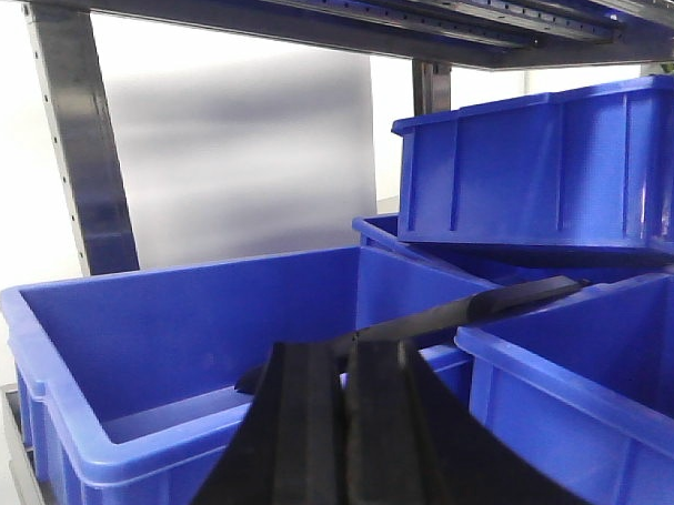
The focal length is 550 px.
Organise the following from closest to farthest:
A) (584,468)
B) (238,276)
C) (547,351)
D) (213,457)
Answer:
(213,457), (584,468), (547,351), (238,276)

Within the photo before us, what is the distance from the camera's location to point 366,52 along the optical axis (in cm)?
83.6

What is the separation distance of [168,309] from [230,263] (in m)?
0.09

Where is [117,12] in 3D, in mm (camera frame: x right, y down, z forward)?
(-231, -253, 570)

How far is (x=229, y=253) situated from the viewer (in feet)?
3.16

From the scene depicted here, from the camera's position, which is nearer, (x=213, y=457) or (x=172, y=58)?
(x=213, y=457)

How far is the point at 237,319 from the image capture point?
0.68m

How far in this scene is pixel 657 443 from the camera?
0.34 meters

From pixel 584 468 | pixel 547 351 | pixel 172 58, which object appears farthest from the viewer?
pixel 172 58

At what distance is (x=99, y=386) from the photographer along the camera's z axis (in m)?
0.58

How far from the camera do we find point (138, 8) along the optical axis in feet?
1.87

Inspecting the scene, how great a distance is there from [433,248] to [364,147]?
1.117 feet

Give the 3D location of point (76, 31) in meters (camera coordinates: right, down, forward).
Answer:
(-0.275, -0.233, 0.572)

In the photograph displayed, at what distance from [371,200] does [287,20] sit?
1.419 feet

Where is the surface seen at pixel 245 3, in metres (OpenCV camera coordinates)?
(-0.118, -0.323, 0.702)

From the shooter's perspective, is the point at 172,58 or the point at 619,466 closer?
the point at 619,466

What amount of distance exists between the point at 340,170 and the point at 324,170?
0.04m

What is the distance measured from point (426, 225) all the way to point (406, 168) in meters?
0.10

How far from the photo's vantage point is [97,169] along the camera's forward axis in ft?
1.98

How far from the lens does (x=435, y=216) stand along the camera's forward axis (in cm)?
76.4

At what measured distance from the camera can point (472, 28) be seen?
34.10 inches

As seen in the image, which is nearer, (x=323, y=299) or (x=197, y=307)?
(x=197, y=307)
